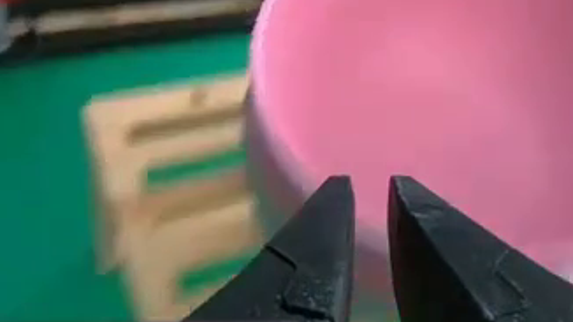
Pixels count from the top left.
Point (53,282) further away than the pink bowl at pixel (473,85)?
Yes.
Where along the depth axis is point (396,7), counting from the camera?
20.9 centimeters.
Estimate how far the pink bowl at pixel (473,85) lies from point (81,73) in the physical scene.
38.7 centimeters.
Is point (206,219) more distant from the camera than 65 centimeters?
No.
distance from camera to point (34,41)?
49.4 centimeters.
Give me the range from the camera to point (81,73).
50.4 centimeters.
